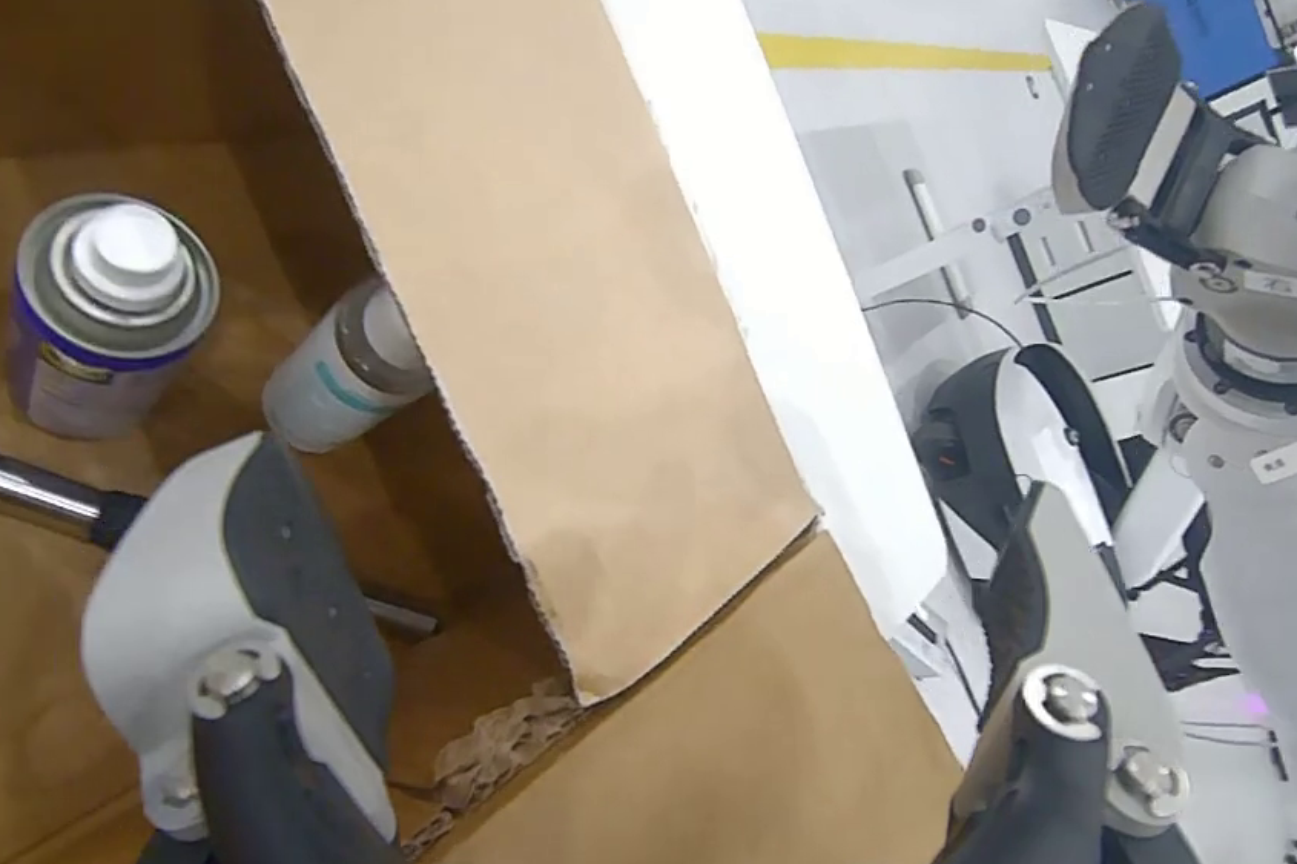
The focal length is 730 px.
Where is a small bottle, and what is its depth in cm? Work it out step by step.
Pixel: (356, 367)
Endpoints: (313, 330), (372, 426)
Apparent span = √((372 − 313)² + (426 − 330)²) = 113 px
Physical span ≈ 3.6 cm
Distance = focal length × physical span / apparent span = 730 × 3.6 / 113 = 23.3 cm
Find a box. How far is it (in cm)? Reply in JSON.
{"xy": [335, 34], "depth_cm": 16.4}
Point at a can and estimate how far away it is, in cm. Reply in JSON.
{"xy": [111, 283], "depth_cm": 16.7}
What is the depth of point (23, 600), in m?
0.221
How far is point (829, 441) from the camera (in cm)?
58.1
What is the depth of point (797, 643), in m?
0.228
